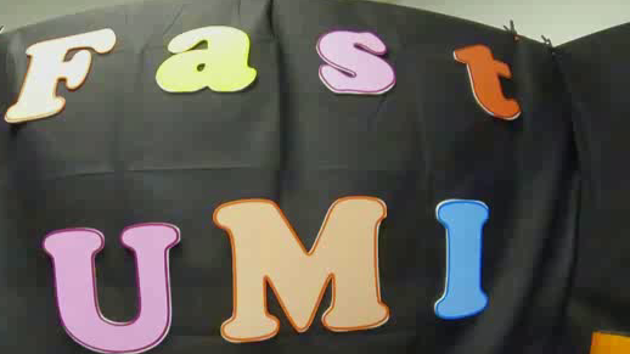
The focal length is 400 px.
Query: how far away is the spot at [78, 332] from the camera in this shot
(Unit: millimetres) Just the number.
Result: 600
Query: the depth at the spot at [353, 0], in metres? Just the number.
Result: 1.048
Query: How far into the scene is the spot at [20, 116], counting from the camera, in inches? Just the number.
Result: 29.3
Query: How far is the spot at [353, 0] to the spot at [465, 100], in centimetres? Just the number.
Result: 44.7
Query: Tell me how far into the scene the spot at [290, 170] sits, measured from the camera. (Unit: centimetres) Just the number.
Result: 78.8
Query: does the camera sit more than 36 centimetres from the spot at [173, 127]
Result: Yes
